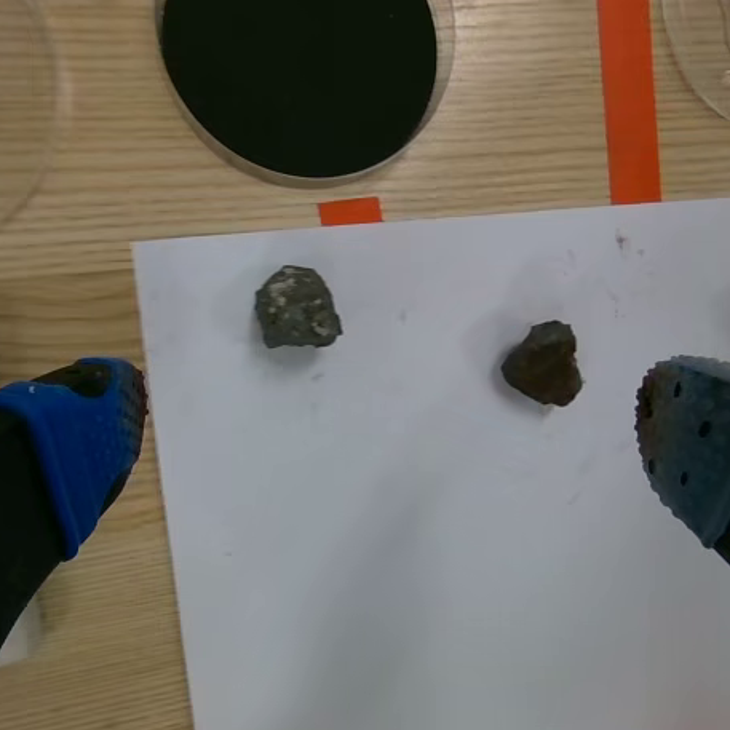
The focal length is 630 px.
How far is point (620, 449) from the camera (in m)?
0.221
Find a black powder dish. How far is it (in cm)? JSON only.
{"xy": [313, 85], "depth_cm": 19.1}
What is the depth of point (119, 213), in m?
0.185
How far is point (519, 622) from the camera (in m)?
0.218
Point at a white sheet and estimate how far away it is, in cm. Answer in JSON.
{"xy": [435, 567], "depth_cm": 21.0}
